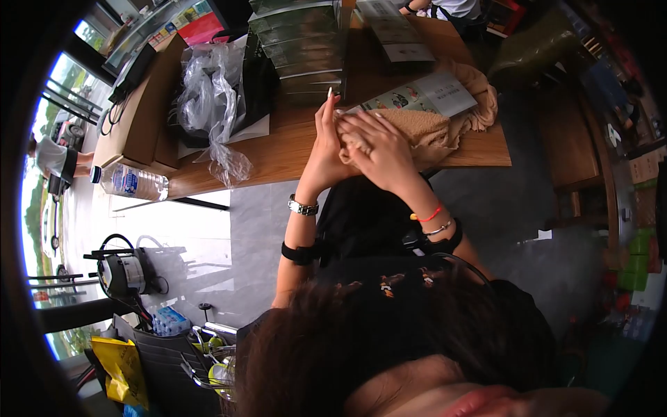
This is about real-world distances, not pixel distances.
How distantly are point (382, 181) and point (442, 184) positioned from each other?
0.870 metres

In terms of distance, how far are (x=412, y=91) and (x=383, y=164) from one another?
0.185 m

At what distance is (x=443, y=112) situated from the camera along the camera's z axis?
337 mm

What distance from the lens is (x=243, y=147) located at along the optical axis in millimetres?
392

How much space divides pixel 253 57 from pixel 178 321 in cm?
161.0

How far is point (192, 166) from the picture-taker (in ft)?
1.229

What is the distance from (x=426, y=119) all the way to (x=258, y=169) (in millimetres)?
324

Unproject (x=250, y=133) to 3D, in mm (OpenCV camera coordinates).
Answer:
(-188, -151, 364)

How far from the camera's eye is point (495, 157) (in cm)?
36.6

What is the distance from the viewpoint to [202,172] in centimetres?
37.4

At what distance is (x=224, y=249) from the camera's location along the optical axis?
44.85 inches

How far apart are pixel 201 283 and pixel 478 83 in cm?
168.2

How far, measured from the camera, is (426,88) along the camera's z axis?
349mm

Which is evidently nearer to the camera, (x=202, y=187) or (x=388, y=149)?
(x=388, y=149)

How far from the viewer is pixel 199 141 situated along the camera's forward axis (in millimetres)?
384

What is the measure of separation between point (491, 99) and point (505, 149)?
0.386ft

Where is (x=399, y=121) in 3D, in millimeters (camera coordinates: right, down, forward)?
(90, -156, 340)

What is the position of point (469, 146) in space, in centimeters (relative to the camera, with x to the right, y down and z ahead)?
(24.6, -13.1, 36.9)

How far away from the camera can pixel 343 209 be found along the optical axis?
0.598 m
